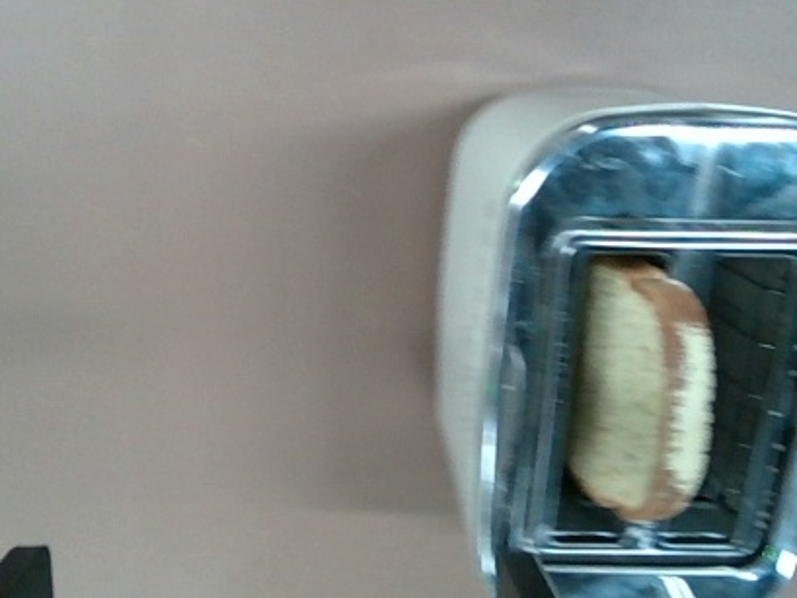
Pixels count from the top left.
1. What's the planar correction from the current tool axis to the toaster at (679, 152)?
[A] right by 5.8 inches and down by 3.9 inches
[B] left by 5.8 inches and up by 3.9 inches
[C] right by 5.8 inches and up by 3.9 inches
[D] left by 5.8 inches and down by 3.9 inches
C
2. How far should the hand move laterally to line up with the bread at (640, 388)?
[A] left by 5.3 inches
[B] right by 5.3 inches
B
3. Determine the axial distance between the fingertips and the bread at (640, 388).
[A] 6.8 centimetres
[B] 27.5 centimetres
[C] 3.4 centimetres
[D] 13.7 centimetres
D
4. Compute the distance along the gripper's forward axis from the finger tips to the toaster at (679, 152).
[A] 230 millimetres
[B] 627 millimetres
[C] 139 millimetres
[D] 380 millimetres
C
